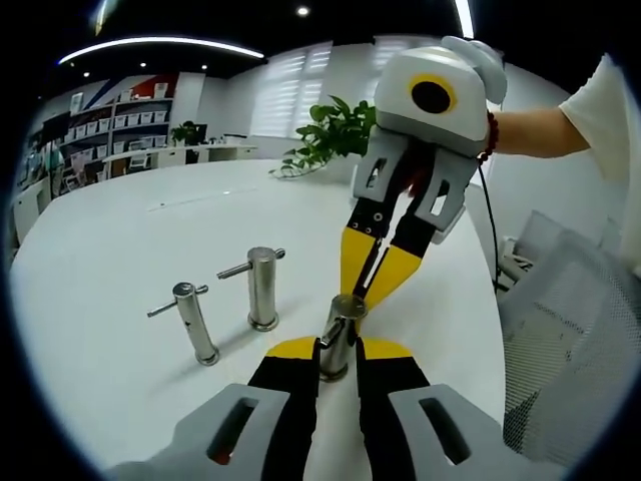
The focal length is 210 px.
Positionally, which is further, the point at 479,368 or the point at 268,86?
the point at 268,86

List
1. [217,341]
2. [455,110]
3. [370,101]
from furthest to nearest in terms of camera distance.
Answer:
1. [370,101]
2. [217,341]
3. [455,110]

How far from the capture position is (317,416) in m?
0.10

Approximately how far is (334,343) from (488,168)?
2.45 m

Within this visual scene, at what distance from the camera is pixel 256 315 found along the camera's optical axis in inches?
5.82

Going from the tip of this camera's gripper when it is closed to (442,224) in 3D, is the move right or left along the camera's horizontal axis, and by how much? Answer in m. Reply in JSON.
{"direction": "right", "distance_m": 0.061}

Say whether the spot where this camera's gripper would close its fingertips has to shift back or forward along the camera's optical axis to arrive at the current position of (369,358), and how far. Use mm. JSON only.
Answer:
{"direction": "back", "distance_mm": 32}

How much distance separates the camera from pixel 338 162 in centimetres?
77.3

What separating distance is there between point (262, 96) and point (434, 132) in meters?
4.46

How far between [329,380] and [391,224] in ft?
1.27

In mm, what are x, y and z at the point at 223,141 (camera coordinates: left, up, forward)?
(2027, 1873, 3158)

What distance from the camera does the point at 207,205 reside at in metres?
0.36

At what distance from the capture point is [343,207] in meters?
0.50

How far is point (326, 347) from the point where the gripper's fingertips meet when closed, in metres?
0.01

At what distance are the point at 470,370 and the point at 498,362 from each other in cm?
4.7

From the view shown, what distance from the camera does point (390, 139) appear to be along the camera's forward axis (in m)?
0.13

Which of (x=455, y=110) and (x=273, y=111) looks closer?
(x=455, y=110)

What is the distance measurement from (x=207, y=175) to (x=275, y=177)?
248mm

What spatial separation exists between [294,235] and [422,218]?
0.23 metres

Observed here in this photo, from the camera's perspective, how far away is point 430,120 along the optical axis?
4.10 inches

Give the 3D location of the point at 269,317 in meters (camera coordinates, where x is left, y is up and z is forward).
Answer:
(0.050, -0.057, 0.152)

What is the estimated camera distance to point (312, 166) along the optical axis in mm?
796

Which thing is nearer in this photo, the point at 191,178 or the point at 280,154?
the point at 191,178

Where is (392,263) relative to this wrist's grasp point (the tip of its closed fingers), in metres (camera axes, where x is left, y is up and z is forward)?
(-0.029, 0.048, 0.002)

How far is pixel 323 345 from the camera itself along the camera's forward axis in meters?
0.10

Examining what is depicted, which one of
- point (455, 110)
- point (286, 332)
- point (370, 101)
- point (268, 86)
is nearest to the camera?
point (455, 110)

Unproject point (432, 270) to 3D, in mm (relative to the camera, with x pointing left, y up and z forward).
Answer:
(-150, -40, 301)
